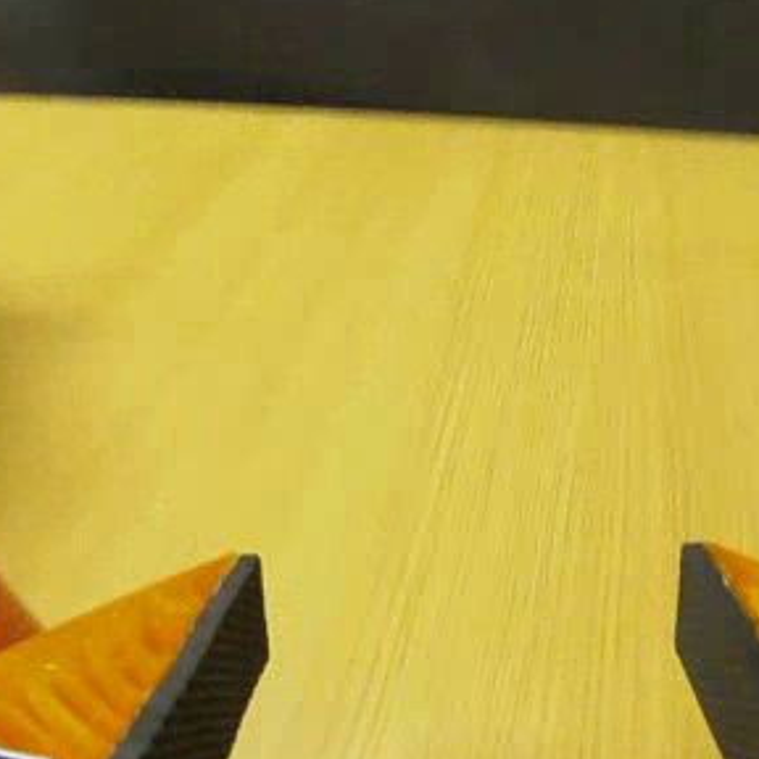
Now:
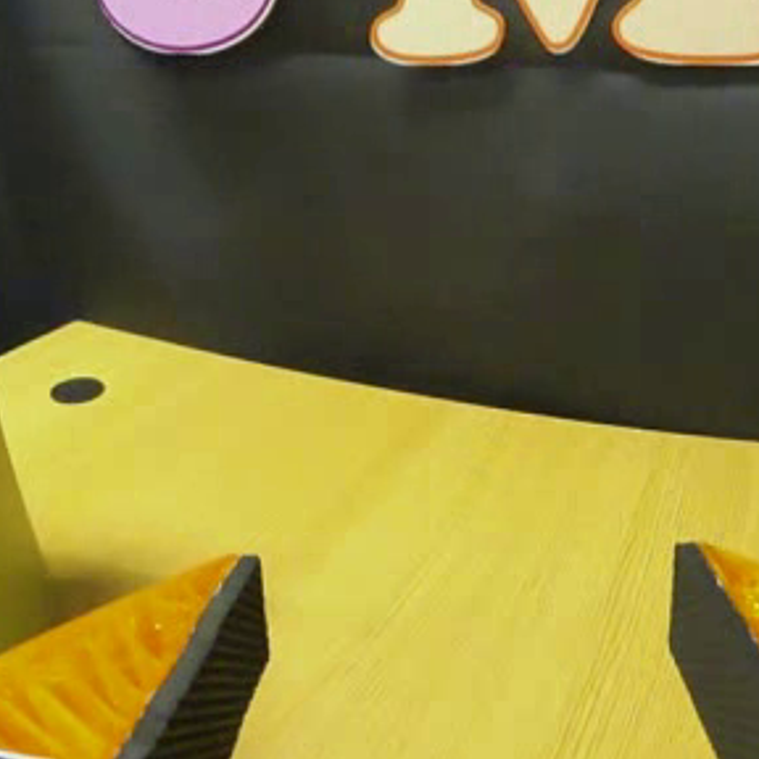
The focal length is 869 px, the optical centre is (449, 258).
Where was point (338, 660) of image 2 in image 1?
[188, 343]
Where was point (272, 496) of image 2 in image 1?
[112, 210]
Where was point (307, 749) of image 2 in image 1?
[161, 433]
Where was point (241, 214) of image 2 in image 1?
out of view
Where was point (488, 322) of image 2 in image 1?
[319, 28]
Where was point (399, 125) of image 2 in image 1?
out of view
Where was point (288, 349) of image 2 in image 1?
[121, 84]
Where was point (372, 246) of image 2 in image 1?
out of view
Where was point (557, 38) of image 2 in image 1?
out of view
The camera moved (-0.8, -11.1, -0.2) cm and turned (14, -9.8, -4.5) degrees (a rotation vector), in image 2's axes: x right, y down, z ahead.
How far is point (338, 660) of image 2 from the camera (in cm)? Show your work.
In image 1: (188, 343)
Lens distortion: too large to triangulate
Depth by eye ≈ 46.1 cm
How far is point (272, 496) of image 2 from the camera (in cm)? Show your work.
In image 1: (112, 210)
Lens distortion: too large to triangulate
Depth by eye ≈ 63.8 cm
